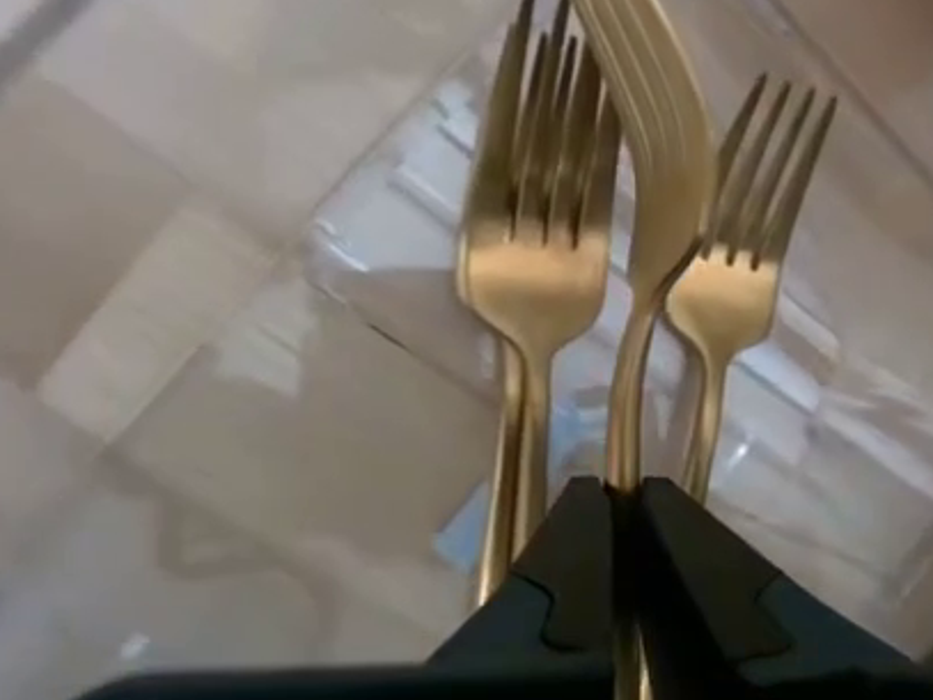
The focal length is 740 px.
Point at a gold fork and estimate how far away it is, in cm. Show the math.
Location: (539, 203)
Opposite edges: (462, 288), (601, 301)
Apparent size = √((601 − 462)² + (301 − 288)²) = 140 px
Physical size ≈ 2.6 cm
Depth = focal length × physical size / apparent size = 740 × 2.6 / 140 = 13.7 cm
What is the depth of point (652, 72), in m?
0.127
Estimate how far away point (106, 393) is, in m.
0.132
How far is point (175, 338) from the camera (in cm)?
13.4
